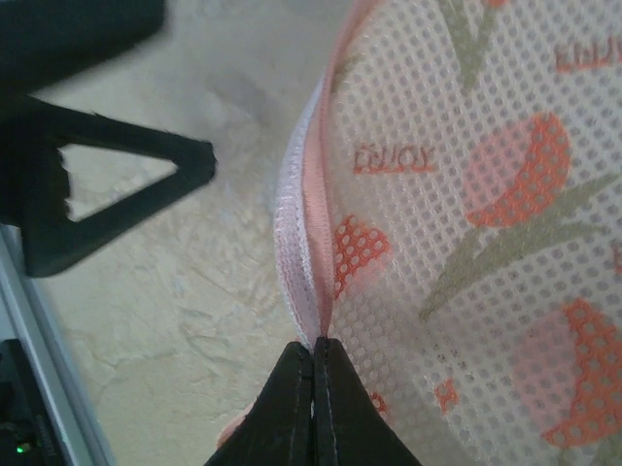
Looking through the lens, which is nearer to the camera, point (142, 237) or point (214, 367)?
point (214, 367)

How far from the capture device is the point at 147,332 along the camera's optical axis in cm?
22.1

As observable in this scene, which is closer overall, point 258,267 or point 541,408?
point 541,408

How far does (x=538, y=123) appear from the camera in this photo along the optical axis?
131 mm

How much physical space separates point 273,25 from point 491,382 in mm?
187

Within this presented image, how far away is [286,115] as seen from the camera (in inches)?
7.14

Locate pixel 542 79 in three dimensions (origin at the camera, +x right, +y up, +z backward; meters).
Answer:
(0.081, 0.053, -0.132)

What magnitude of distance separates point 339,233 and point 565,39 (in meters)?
0.103

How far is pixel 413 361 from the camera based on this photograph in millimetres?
135

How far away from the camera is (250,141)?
0.193 metres

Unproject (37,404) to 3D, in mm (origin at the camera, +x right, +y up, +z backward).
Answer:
(-199, -126, -273)

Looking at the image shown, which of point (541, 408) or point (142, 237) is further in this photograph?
point (142, 237)

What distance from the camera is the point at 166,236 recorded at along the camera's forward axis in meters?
0.221

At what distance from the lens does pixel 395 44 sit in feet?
0.511

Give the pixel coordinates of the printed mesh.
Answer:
[466,194]

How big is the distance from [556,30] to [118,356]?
0.894 ft

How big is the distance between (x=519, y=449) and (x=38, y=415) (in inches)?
12.06

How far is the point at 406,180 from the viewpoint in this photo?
0.148 m
